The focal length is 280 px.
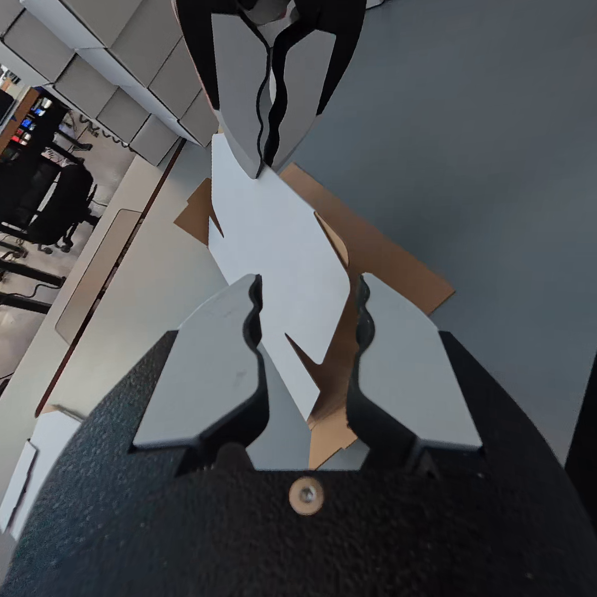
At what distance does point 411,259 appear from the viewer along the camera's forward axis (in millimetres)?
230

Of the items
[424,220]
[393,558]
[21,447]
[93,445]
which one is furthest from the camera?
[21,447]

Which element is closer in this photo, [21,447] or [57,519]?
[57,519]

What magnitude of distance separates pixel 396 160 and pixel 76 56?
473 mm

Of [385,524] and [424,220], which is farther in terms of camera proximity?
[424,220]

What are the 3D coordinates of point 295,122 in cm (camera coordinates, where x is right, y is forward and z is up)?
(-0.1, 17.9, 11.1)

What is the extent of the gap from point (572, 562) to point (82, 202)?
87.90 inches

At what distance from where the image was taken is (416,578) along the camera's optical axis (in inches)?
1.55

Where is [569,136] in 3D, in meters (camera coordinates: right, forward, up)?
(0.198, 0.199, 0.118)

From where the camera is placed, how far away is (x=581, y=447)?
15.0cm

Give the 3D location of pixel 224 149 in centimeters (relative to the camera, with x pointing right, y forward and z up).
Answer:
(-6.3, 25.1, 13.0)

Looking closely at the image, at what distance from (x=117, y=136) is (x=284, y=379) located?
1.696 ft

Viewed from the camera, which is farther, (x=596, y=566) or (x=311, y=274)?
(x=311, y=274)

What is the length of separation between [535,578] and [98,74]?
2.070 ft

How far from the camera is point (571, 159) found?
19.3cm

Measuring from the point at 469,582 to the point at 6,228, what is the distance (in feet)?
7.87

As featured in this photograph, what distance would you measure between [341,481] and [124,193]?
2.253 ft

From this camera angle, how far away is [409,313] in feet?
0.32

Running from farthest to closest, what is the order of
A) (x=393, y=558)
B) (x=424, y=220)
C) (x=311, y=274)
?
(x=424, y=220), (x=311, y=274), (x=393, y=558)

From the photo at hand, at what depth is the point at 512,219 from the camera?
0.657 ft

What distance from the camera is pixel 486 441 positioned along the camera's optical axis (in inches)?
2.33

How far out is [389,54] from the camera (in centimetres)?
32.6

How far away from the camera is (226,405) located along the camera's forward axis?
69mm
